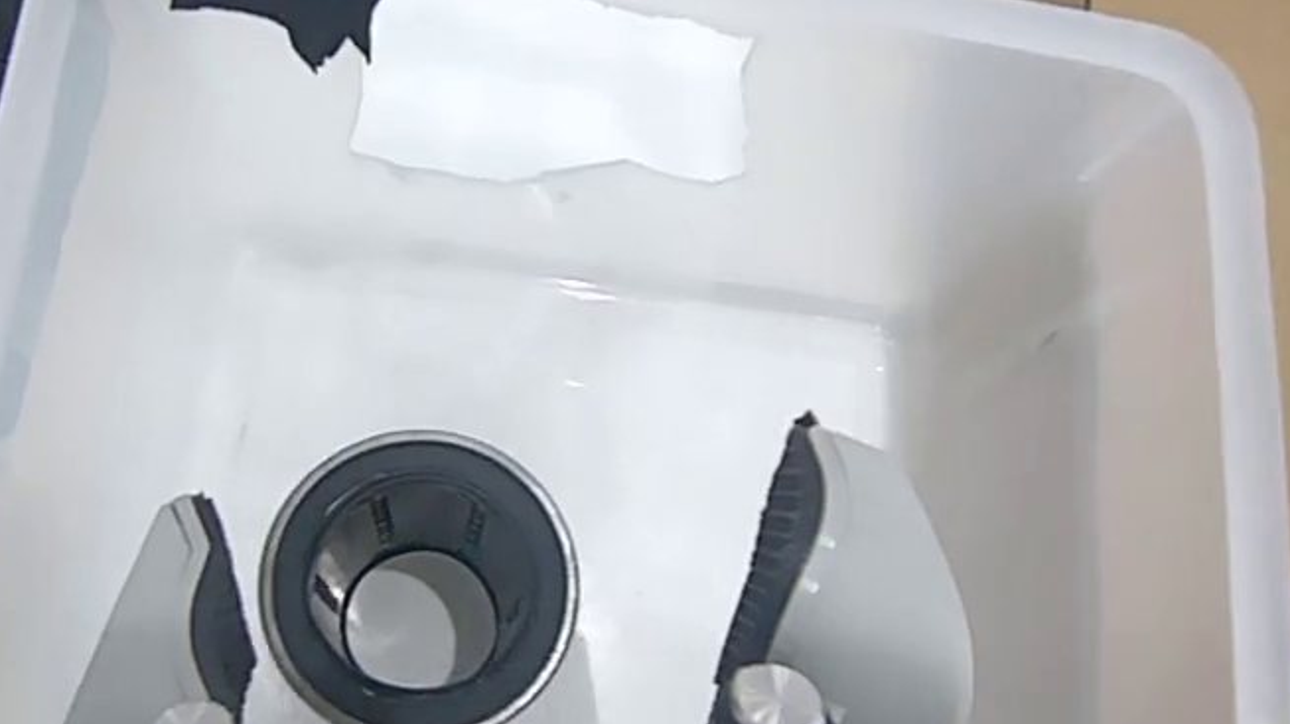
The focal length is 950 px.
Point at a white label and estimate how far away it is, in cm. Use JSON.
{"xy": [553, 99], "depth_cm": 18.0}
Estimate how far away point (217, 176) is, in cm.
21.9
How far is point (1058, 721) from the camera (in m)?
0.169
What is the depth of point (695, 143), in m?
0.187
